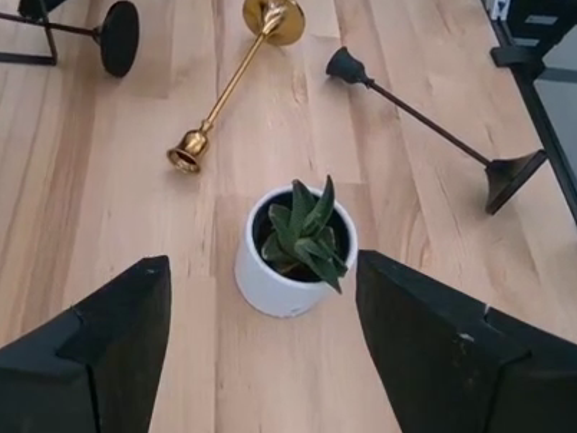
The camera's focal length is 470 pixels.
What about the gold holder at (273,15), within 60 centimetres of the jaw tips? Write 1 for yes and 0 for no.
1
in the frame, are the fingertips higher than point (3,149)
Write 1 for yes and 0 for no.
0
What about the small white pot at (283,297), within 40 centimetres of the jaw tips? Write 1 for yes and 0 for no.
1
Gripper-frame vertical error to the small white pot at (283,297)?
down by 11.8 centimetres
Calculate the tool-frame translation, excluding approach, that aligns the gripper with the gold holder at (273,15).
right by 3.6 centimetres / up by 6.5 centimetres
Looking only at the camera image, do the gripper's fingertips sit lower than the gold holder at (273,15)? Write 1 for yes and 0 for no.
1
